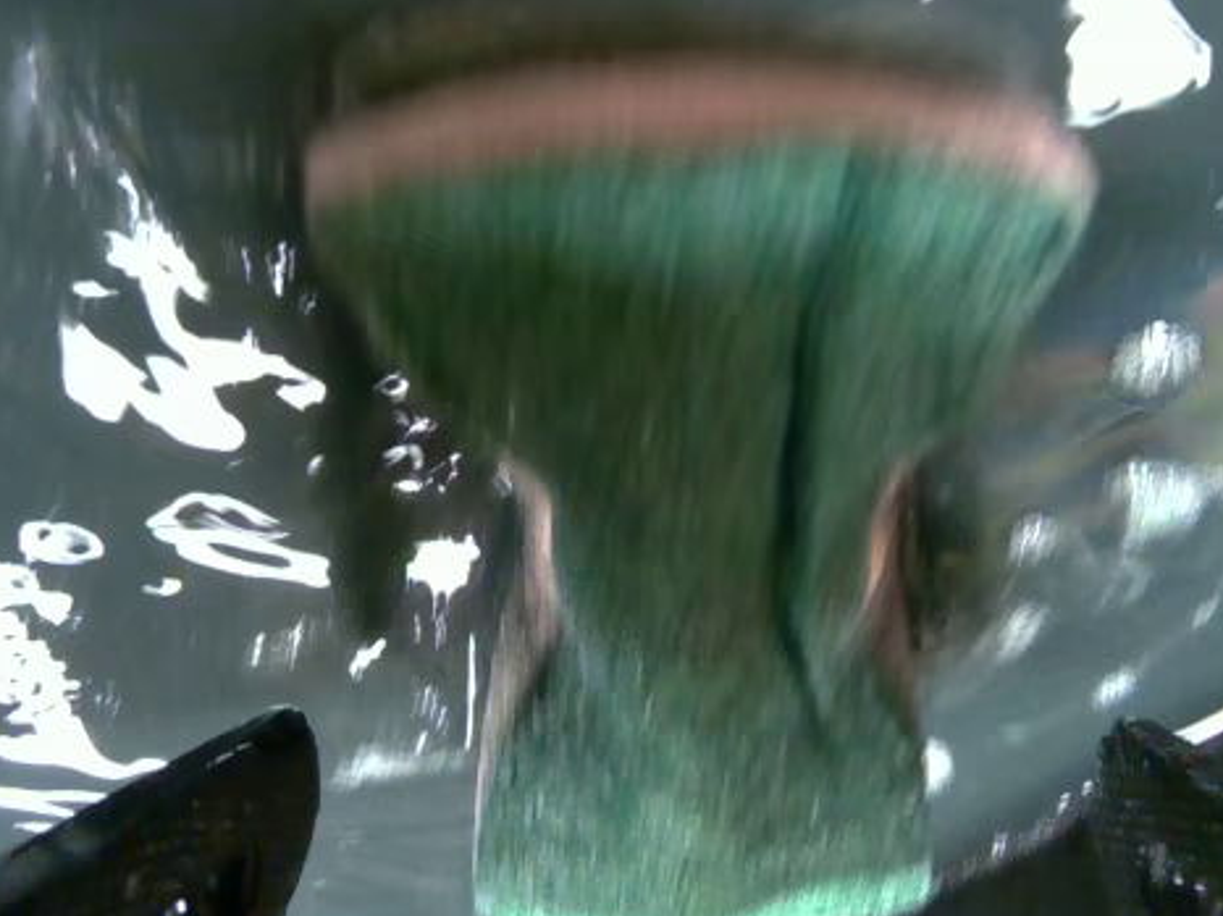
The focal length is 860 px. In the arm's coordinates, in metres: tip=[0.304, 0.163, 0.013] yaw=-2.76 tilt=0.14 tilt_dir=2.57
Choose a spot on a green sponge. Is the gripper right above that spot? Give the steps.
Green sponge: at (704, 507)
Spot straight below the gripper: (698, 756)
Gap right in the image ≈ 0.000 m
Gap up in the image ≈ 0.033 m
Image right, in the arm's axes = (cos(yaw), sin(yaw)) = (cos(-2.76), sin(-2.76)) = (-0.928, -0.372)
Image up, in the arm's axes = (-sin(yaw), cos(yaw)) = (0.372, -0.928)
Move = gap right * image right + gap up * image up = 0.000 * (-0.928, -0.372) + 0.033 * (0.372, -0.928) = (0.012, -0.031) m
Goal = tip + move = (0.304, 0.163) + (0.012, -0.031) = (0.316, 0.132) m
Length of the move = sqrt(0.012^2 + (-0.031)^2) = 0.033 m
Lined up (within 0.02 m)? 0.033 >= 0.02, so no
